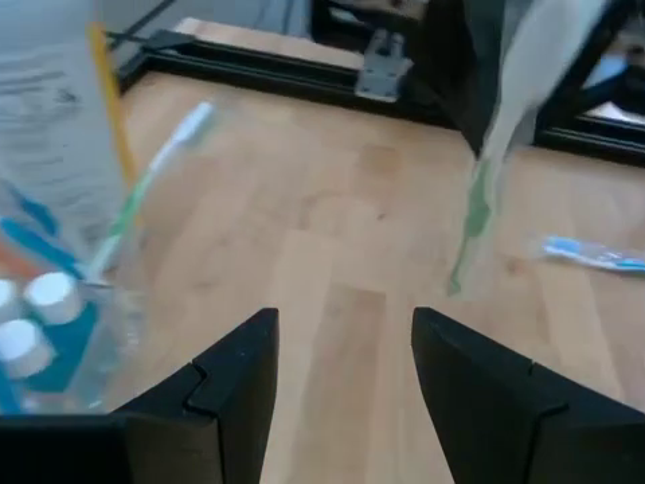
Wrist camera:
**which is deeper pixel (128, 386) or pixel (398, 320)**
pixel (398, 320)

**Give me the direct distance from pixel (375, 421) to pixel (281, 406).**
65 mm

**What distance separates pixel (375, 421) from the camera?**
295 mm

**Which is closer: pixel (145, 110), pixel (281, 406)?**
pixel (281, 406)

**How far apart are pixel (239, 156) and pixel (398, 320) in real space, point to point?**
248 mm

